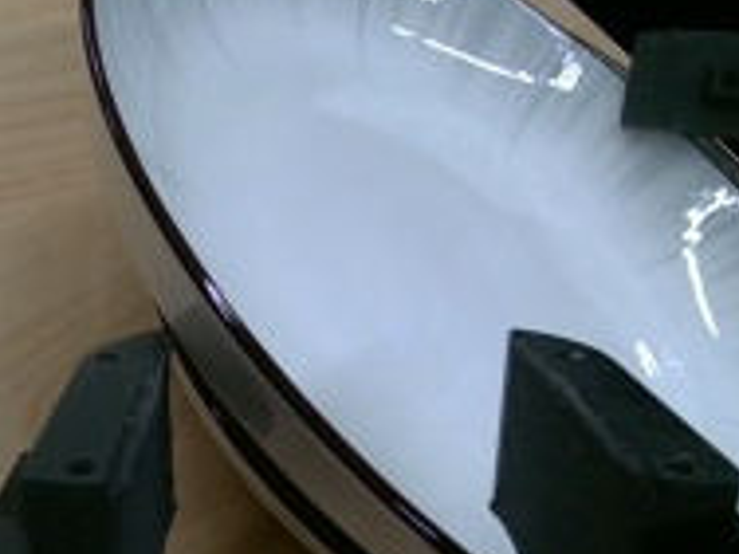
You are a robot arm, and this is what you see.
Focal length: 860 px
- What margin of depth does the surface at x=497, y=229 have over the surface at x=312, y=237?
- 3.2 centimeters
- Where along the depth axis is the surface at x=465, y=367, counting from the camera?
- 17.5 centimeters
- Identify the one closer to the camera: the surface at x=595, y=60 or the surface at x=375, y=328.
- The surface at x=375, y=328
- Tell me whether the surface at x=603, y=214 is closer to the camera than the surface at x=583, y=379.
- No
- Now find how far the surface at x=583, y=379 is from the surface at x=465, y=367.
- 8.7 centimeters
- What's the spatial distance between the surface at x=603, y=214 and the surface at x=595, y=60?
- 4.1 centimeters
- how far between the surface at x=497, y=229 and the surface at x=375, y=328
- 5.3 centimeters
